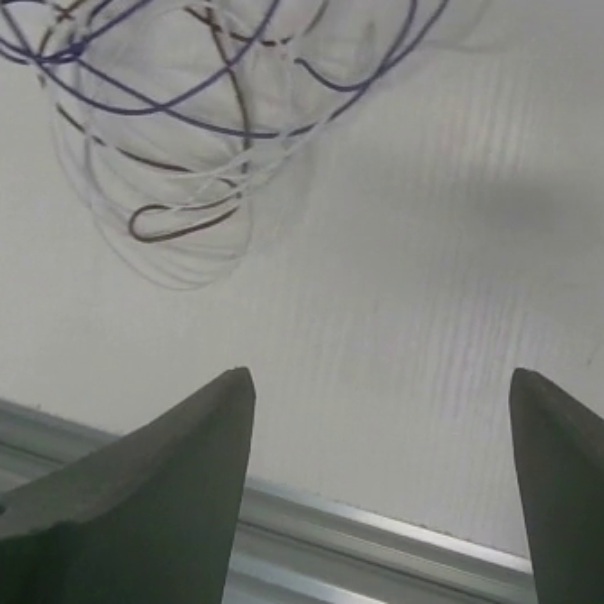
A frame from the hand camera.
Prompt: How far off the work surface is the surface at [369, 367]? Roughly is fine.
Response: 0 cm

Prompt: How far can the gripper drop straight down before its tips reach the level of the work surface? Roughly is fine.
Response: 13 cm

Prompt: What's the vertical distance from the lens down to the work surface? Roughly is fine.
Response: 27 cm

